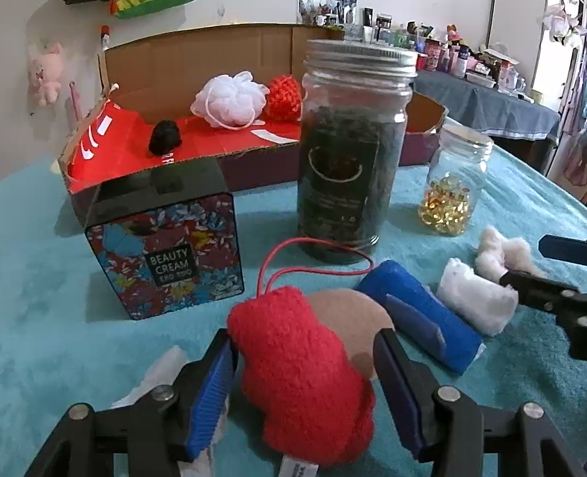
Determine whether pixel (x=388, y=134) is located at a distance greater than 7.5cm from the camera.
Yes.
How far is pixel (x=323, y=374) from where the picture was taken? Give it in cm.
Approximately 9.4cm.
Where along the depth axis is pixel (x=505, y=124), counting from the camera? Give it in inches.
Approximately 37.9in.
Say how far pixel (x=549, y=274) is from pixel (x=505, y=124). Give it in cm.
Approximately 114.3cm.
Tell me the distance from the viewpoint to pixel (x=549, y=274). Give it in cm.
Approximately 17.8cm.
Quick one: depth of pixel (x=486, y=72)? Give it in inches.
Approximately 44.2in.
